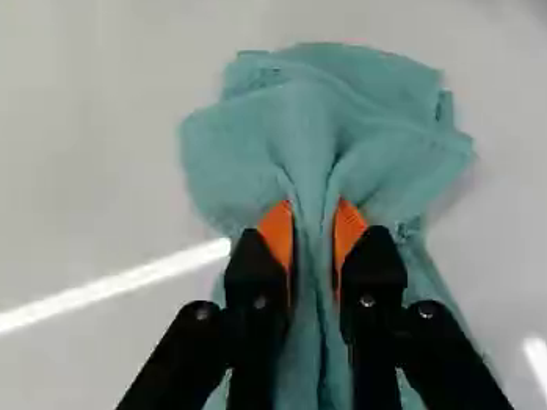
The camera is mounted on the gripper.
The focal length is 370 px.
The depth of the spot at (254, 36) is 9.7 inches.
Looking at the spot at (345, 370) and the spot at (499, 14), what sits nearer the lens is the spot at (345, 370).
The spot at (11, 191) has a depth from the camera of 9.4 inches.
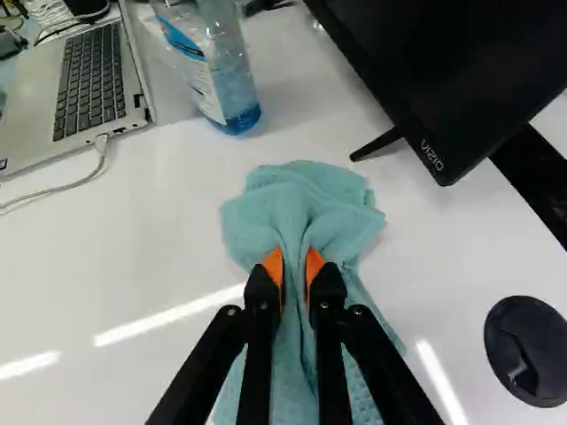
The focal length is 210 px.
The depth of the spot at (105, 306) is 7.8 inches.
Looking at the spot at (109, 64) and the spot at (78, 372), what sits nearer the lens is the spot at (78, 372).
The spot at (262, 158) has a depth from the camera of 10.3 inches.
